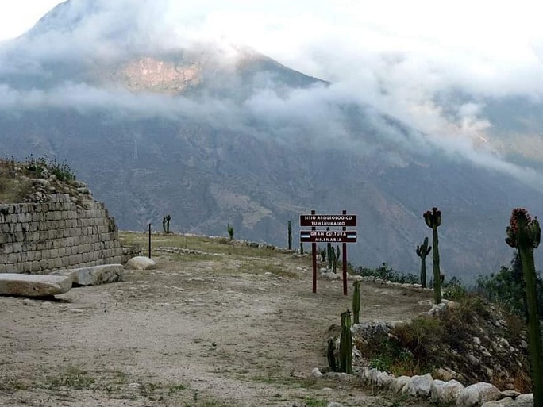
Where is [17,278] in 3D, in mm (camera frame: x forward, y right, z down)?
(14327, -5673, 1682)

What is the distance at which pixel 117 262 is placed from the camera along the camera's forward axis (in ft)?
74.4

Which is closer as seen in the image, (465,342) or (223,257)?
(465,342)

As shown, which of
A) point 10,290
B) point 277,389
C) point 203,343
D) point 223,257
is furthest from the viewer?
point 223,257

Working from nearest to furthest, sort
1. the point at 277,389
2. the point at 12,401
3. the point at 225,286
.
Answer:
the point at 12,401
the point at 277,389
the point at 225,286

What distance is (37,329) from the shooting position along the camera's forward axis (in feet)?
37.2

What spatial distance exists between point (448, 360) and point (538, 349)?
6.78 meters

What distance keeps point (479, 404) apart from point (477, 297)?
11760 millimetres

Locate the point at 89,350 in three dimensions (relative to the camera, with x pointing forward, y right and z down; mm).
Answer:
(10042, -2846, 2294)

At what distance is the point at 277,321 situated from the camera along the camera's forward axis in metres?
13.8

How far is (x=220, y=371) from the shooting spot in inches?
362

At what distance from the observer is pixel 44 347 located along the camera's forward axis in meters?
10.00

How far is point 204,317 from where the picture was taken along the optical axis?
13870 mm

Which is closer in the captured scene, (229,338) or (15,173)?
(229,338)

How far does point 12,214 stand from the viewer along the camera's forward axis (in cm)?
1739

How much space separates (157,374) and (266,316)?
5.95 m

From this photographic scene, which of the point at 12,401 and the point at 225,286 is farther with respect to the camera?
the point at 225,286

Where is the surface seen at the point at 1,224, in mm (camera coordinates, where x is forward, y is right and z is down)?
(16982, -7121, 546)

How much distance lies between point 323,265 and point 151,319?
1388 cm

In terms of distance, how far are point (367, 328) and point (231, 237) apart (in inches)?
926

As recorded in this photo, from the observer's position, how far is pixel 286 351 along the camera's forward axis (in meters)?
11.0

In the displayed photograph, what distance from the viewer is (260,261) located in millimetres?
26172

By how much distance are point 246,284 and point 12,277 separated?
7011 mm
